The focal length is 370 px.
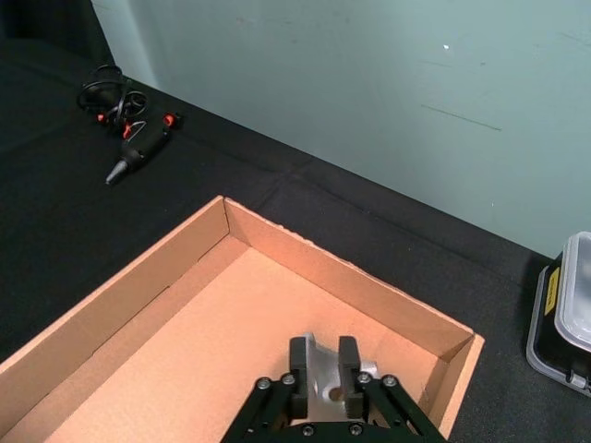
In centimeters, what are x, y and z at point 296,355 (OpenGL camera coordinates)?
(0.1, -5.4, -14.8)

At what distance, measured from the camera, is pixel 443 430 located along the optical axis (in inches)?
6.69

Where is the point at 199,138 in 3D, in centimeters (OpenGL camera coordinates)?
(-10.5, 9.2, -39.9)

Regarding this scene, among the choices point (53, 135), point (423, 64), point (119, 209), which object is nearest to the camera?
point (119, 209)

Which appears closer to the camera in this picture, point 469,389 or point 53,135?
point 469,389

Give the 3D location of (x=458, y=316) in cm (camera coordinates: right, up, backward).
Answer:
(11.6, -6.7, -25.7)

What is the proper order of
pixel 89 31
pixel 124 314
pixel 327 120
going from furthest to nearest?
pixel 89 31 > pixel 327 120 > pixel 124 314

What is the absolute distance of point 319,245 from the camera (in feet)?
0.984

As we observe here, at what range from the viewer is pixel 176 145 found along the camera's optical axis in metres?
0.391

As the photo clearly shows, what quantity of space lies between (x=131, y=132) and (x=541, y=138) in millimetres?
515

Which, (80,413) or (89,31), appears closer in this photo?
(80,413)

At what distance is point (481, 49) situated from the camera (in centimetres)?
46.7

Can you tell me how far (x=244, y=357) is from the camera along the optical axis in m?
0.231

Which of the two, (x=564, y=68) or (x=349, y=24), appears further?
(x=349, y=24)

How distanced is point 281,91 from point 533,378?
63.5 centimetres

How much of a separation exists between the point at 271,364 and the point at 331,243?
4.39 inches

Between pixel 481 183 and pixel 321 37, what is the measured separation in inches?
13.86

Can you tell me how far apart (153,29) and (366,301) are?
86.6 cm

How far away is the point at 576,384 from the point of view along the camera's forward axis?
0.689 ft

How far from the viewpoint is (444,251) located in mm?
297

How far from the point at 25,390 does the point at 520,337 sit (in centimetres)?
30.7

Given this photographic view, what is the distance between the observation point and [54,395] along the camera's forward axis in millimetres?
212

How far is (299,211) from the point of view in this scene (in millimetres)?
325
